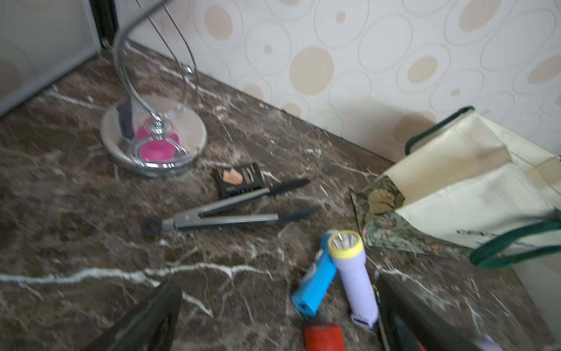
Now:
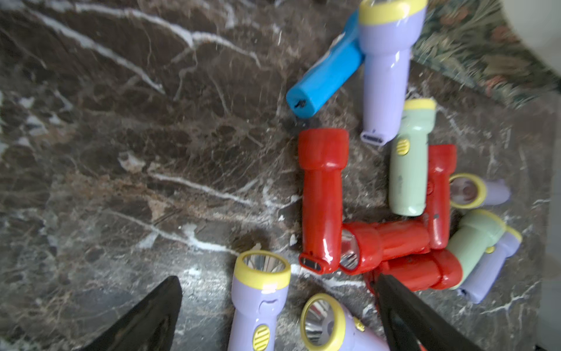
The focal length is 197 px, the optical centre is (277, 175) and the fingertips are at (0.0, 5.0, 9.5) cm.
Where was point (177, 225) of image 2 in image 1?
out of view
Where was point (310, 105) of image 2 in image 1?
[310, 309]
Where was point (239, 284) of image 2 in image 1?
out of view
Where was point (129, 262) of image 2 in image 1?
out of view
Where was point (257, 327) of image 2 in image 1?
out of view
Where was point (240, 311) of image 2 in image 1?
out of view
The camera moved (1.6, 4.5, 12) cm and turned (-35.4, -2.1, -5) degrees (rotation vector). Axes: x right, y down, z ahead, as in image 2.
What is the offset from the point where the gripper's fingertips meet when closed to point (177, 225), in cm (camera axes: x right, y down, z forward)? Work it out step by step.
Same point in image 1: out of view, so can't triangulate
Estimated depth: about 15.6 cm
Right of the camera: about -8.0 cm
Down from the camera: about 3.7 cm
From the fingertips = (right, down, depth) - fingertips = (-8.0, 3.7, 15.6) - (0.0, 5.0, 9.5) = (-8.0, -1.3, 6.1) cm
Between the fingers? no
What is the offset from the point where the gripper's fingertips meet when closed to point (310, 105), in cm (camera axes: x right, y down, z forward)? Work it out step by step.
Same point in image 1: (310, 309)
Lens distortion: small, but non-square pixels can throw off triangulation
Estimated depth: about 16.7 cm
Right of the camera: about 2.8 cm
Down from the camera: about -5.6 cm
From the fingertips = (right, down, depth) - fingertips = (2.8, -5.6, 16.7) - (0.0, 5.0, 9.5) = (2.8, -10.6, 7.2) cm
Between the fingers? no
